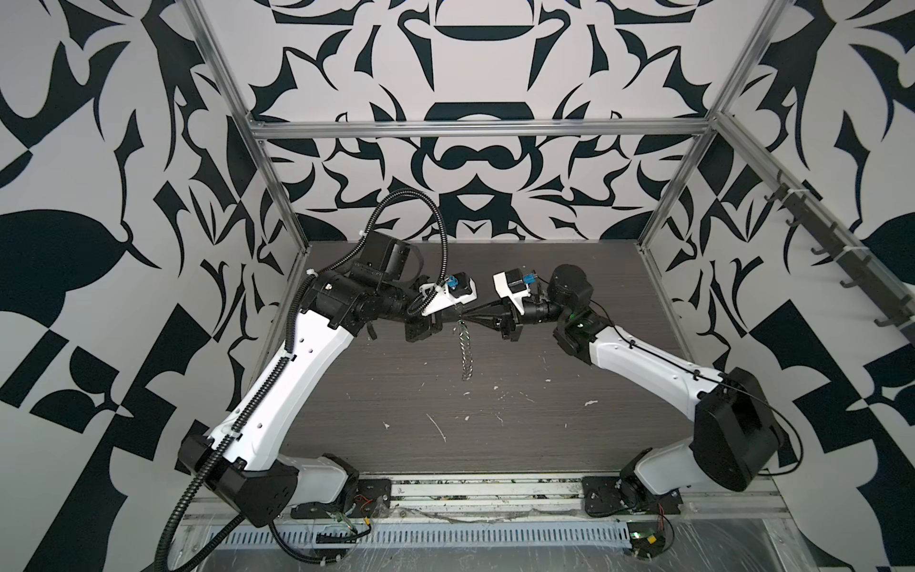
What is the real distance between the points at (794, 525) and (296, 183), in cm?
145.6
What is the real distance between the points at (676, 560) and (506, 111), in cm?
104.6
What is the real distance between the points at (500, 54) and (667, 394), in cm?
77.0
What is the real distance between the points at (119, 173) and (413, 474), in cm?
78.1
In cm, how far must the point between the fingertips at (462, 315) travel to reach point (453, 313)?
3.3
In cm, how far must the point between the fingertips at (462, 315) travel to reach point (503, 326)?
7.7
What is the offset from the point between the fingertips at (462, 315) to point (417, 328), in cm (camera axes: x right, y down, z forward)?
-7.4, 1.3, -7.7
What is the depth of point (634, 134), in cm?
98.3
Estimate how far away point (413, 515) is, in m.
0.74
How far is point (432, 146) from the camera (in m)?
1.01
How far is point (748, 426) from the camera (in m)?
0.47
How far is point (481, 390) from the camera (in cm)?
90.9
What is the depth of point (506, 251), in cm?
126.5
